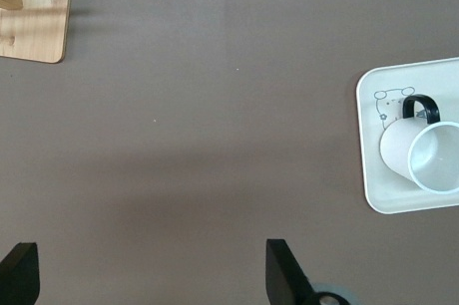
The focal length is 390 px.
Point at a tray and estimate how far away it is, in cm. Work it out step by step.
Pixel: (458, 84)
Opposite edges: (423, 62), (439, 206)
Span in pixels = sqrt((439 - 423)^2 + (206 - 62)^2) = 145 px
True span: about 21.9 cm
Distance = focal length * true span / span in pixels = 390 * 21.9 / 145 = 58.9 cm
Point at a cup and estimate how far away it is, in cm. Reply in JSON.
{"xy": [436, 153], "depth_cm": 56.2}
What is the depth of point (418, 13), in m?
0.552
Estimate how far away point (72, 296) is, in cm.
59.3
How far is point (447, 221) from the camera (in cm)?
58.1
